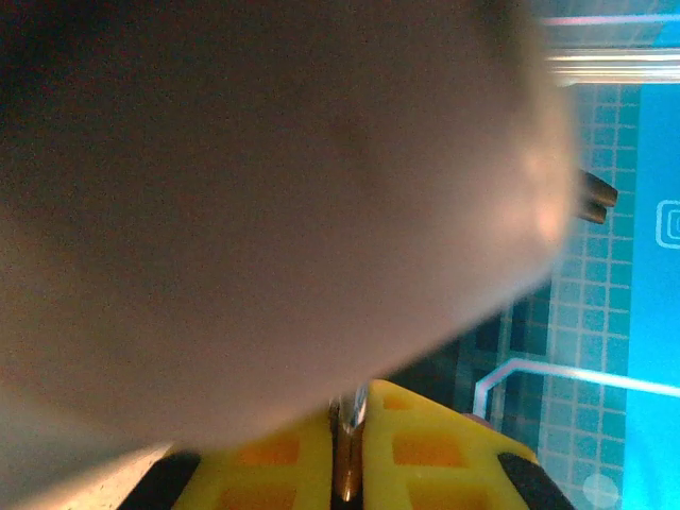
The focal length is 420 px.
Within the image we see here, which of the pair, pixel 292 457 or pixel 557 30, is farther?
pixel 557 30

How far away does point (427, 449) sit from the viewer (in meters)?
0.068

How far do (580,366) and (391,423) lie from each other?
657 mm

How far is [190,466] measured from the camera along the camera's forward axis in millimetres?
59

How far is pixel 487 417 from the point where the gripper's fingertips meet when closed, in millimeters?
617

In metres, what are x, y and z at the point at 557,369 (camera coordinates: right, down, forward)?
(0.327, 0.173, 0.617)

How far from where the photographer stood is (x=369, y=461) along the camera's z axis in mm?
61

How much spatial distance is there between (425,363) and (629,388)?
29.0 cm

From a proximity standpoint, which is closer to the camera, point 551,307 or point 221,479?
point 221,479

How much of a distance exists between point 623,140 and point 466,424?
2.524 feet

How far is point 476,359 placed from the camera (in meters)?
0.648

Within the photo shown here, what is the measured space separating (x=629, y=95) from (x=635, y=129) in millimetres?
62

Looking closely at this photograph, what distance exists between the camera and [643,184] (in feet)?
2.112

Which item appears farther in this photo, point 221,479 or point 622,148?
point 622,148

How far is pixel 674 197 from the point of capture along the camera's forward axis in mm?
630

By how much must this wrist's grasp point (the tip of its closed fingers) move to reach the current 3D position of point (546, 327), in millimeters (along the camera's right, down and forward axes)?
(317, 79, 540)

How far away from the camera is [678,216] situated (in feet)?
2.041

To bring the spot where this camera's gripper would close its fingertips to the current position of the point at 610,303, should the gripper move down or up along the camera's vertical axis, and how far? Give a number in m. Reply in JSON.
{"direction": "down", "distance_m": 0.040}

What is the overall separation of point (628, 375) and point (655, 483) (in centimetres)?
14.1

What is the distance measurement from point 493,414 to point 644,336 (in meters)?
0.247

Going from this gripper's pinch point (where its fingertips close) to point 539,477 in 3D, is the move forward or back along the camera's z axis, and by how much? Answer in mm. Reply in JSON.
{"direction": "back", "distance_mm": 36}

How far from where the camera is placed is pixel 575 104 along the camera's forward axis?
69.6cm

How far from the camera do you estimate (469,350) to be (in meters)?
0.654

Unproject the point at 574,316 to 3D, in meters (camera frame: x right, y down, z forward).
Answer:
(0.358, 0.094, 0.627)

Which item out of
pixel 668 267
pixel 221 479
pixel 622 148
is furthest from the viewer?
pixel 622 148

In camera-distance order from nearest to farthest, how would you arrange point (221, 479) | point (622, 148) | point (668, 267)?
point (221, 479) < point (668, 267) < point (622, 148)

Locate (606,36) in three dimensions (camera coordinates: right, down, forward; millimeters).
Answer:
(420, -344, 646)
